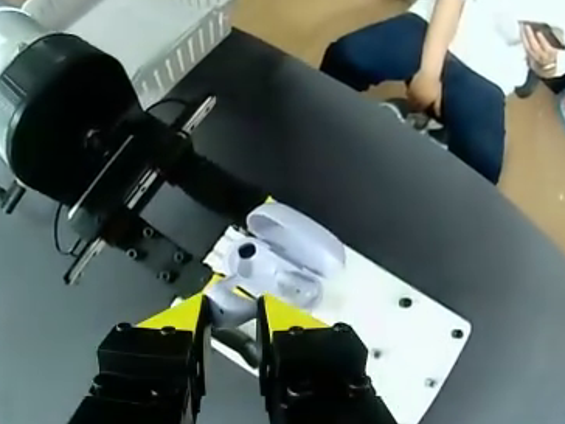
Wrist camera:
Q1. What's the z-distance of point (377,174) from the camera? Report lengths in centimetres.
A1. 37.5 centimetres, roughly.

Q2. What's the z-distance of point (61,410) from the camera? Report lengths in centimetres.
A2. 26.6 centimetres, roughly.

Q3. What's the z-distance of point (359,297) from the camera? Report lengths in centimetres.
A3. 32.6 centimetres, roughly.

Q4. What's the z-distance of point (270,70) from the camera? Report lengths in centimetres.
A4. 40.8 centimetres, roughly.

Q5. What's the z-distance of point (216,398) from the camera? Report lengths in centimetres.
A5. 29.4 centimetres, roughly.

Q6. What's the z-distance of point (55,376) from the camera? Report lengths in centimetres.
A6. 27.7 centimetres, roughly.

